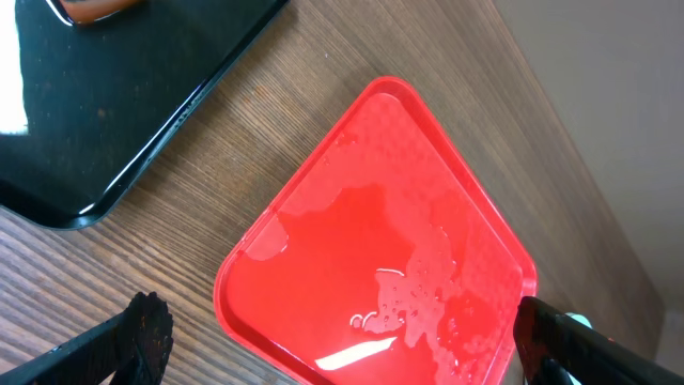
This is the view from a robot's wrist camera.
Which way should you move, and how far in each direction, so you point directly at the black tray @ [120, 75] (m)? Number only. Positive means left and down.
(0.155, -0.041)

Tell me the distance from the viewpoint to the black tray @ [120, 75]. Use m. Number only.
0.240

